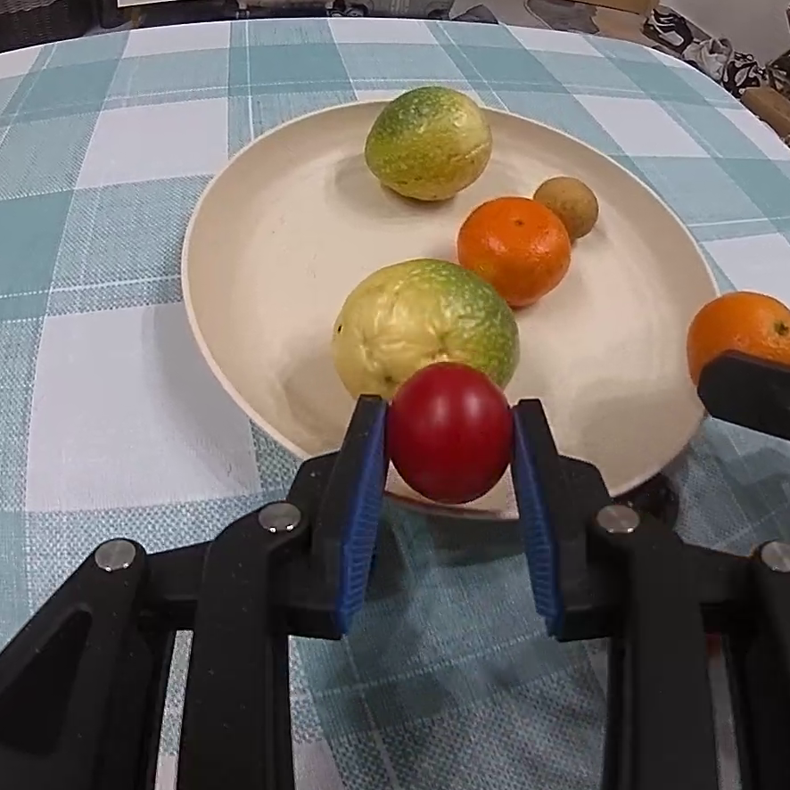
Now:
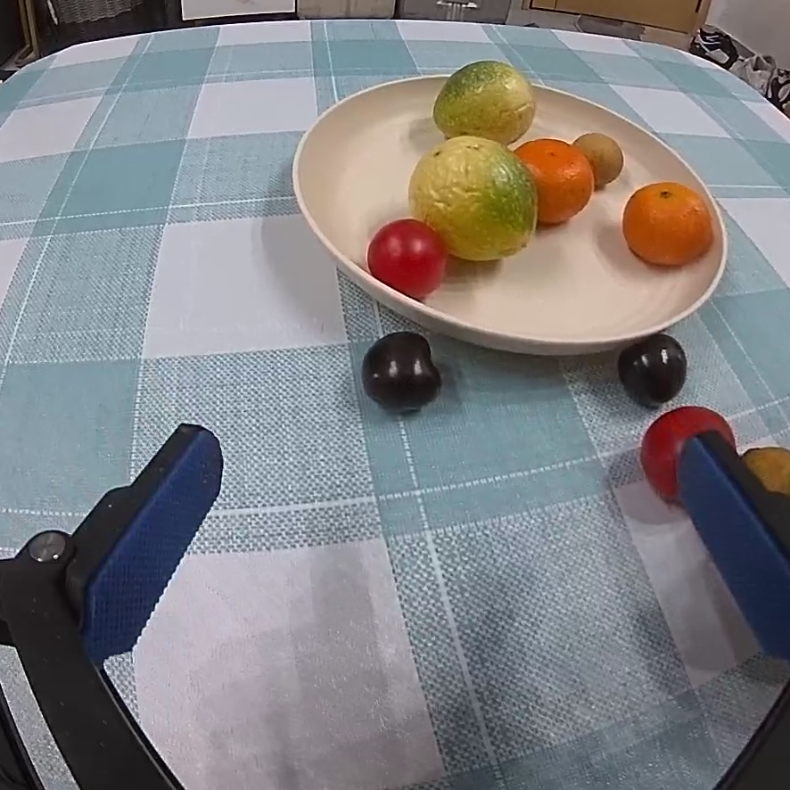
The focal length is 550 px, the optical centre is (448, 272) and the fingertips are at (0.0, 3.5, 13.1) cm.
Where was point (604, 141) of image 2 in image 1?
[576, 187]
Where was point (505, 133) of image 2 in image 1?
[453, 181]
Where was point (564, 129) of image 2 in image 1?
[525, 165]
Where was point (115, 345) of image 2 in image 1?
out of view
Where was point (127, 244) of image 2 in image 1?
[3, 346]
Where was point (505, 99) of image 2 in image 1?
[453, 140]
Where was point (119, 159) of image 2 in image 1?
[0, 219]
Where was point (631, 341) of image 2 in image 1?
[620, 494]
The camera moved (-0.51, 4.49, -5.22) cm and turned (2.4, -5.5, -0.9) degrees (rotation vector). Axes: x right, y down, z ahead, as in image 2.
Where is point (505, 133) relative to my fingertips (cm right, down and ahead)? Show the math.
In image 1: (453, 181)
Lens distortion: small
Without the rotation = (453, 181) rotated by (-2.4, 5.5, 0.9) degrees = (507, 205)
Shift in y = 205 - 133 = 72 px
Pixels from centre = 205 - 272 = -67 px
Depth = (focal length · move down - pixels from centre · move ahead) / shift = (550 · 4.49 - (-67) · (-5.22)) / 72 = (2469.5 - 349.74) / 72 = 2119.76 / 72 = 29.4 cm
Right of the camera ≈ 3.1 cm
Down from the camera ≈ -7.6 cm
From the fingertips = (right, down, depth) - fingertips = (3.1, -7.6, 29.4) - (0.0, 3.5, 13.1) = (3.1, -11.1, 16.3) cm
Between the fingers? no
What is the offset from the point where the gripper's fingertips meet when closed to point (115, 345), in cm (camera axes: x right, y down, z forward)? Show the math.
In image 1: out of view, so can't triangulate
Estimated depth ≈ 18.2 cm
Right of the camera ≈ -12.8 cm
Down from the camera ≈ 2.8 cm
From the fingertips = (right, down, depth) - fingertips = (-12.8, 2.8, 18.2) - (0.0, 3.5, 13.1) = (-12.8, -0.7, 5.1) cm
Between the fingers? no
